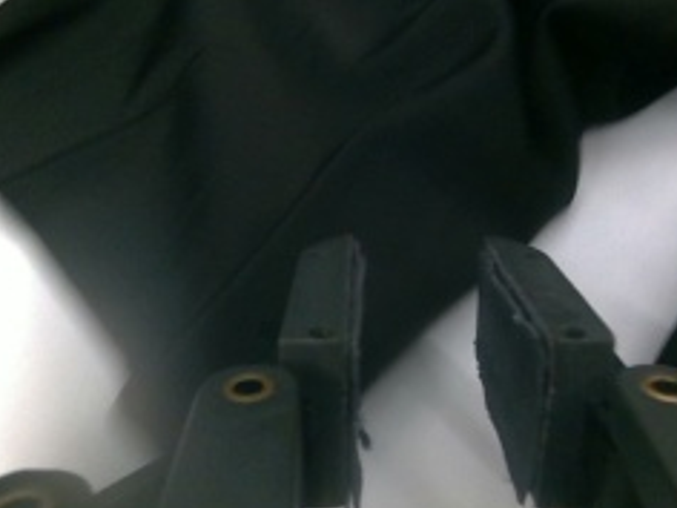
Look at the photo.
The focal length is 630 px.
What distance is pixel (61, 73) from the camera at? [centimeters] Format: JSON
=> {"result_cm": 18}
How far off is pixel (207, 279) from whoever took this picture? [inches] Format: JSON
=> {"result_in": 5}
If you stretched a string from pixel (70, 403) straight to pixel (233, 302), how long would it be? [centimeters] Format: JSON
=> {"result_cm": 5}
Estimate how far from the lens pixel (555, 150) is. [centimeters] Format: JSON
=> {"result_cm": 14}
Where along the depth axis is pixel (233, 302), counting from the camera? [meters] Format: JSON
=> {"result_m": 0.13}
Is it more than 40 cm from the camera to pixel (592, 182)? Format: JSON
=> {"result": false}
